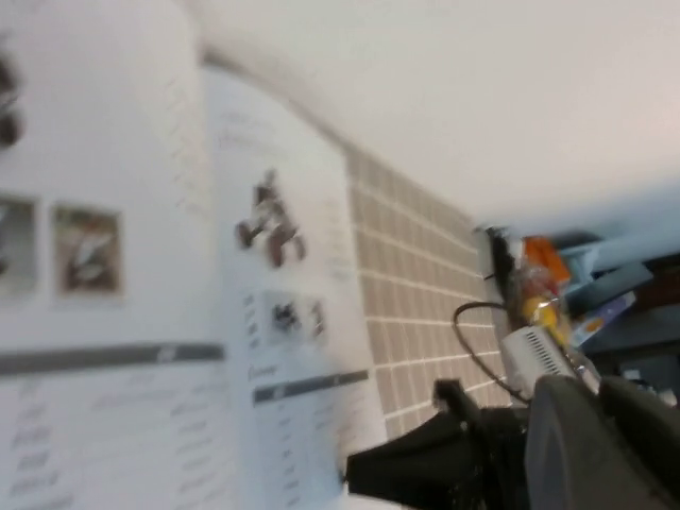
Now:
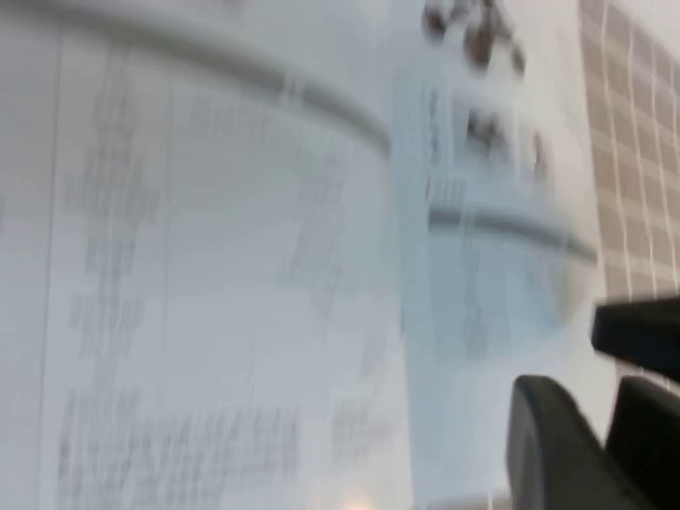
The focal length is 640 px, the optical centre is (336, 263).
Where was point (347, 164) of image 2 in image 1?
[201, 388]
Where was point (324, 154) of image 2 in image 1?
[185, 388]
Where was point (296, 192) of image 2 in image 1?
[168, 431]
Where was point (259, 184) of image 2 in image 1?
[141, 437]
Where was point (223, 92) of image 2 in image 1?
[109, 371]
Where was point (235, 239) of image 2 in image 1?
[127, 494]
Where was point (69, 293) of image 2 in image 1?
out of view
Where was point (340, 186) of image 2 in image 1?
[198, 410]
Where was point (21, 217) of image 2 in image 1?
out of view
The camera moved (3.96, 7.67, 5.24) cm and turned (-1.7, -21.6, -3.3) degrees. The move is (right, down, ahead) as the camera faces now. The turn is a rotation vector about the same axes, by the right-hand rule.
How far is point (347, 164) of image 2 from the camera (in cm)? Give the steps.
In image 1: (201, 388)
Lens distortion: small
With the camera's turn undone = (201, 388) rotated by (1.7, 21.6, 3.3) degrees = (439, 366)
Shift in y = 366 − 164 = 202 px
Pixels from centre = 366 − 263 = 103 px
Depth = (focal length × move down − pixels from centre × move ahead) ÷ shift = (640 × 7.67 − 103 × 5.24) ÷ 202 = (4908.8 − 539.72) ÷ 202 = 4369.08 ÷ 202 = 21.6 cm
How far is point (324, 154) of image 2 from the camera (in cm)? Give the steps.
In image 1: (185, 388)
Lens distortion: small
With the camera's turn undone = (185, 388) rotated by (1.7, 21.6, 3.3) degrees = (423, 364)
Shift in y = 364 − 154 = 210 px
Pixels from centre = 364 − 263 = 101 px
Depth = (focal length × move down − pixels from centre × move ahead) ÷ shift = (640 × 7.67 − 101 × 5.24) ÷ 210 = (4908.8 − 529.24) ÷ 210 = 4379.56 ÷ 210 = 20.9 cm
